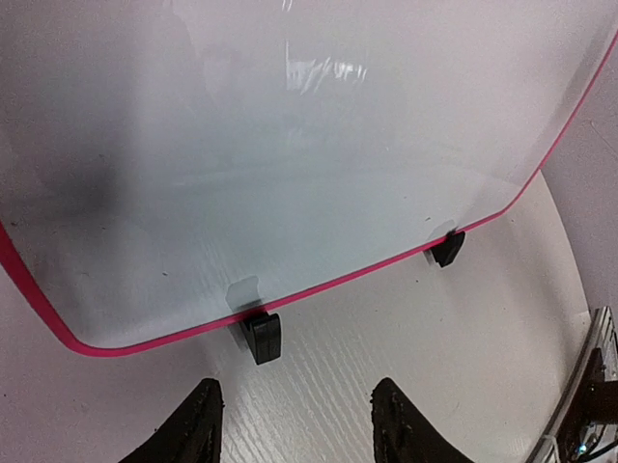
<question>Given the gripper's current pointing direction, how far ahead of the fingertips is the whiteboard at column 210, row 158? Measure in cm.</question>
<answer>1.4 centimeters</answer>
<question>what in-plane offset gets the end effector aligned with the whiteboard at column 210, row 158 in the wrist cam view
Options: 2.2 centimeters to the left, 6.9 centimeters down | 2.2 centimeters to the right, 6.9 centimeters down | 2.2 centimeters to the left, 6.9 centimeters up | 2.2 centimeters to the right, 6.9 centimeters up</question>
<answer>2.2 centimeters to the left, 6.9 centimeters up</answer>
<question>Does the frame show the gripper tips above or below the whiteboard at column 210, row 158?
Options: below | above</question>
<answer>below</answer>
